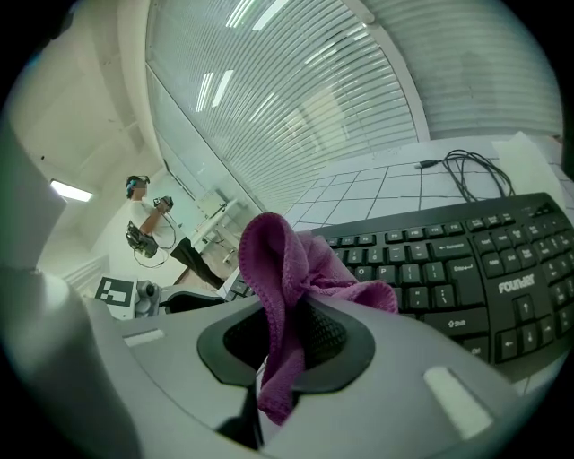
> Order point (377, 253) and point (173, 247) by distance to the camera: which is closest? Tell me briefly.
Going with point (377, 253).
> Given 3.3 m, is point (210, 259) nearer the camera than that?
yep
> Tell me which of point (252, 108) and point (273, 316) is more distant from the lens. Answer in a sentence.
Point (252, 108) is more distant.
> From this vantage point, how far off is point (191, 260)? Answer in a sentence.
It's 1.263 m away.
